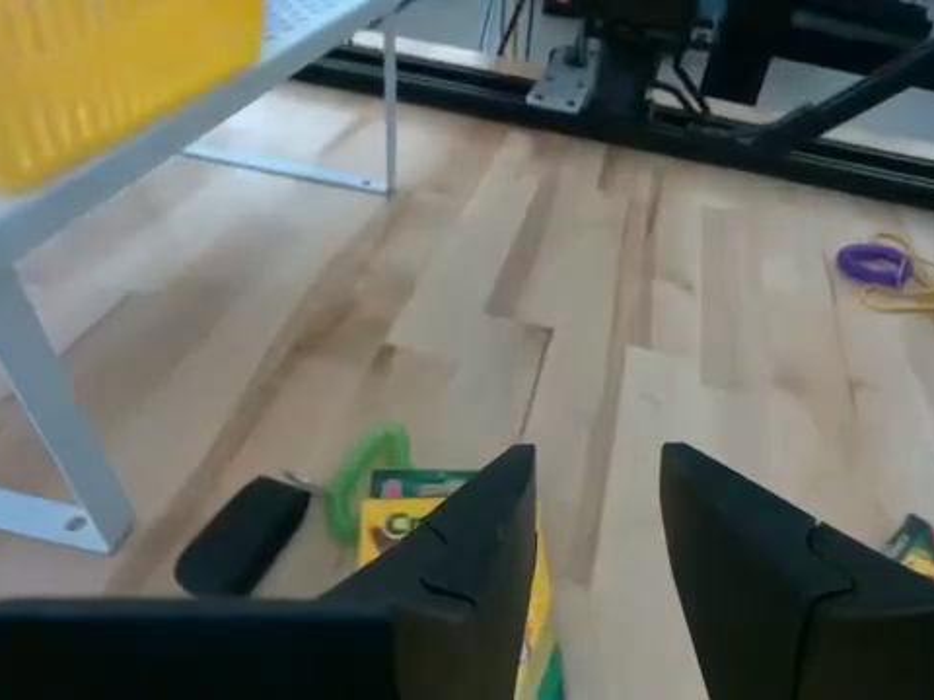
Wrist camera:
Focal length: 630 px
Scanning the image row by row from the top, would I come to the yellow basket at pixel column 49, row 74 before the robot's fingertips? yes
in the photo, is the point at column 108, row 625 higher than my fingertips no
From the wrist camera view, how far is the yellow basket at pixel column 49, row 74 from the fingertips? 0.177 meters
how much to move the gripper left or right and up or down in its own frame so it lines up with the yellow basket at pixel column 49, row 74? left: 0.141 meters, up: 0.069 meters
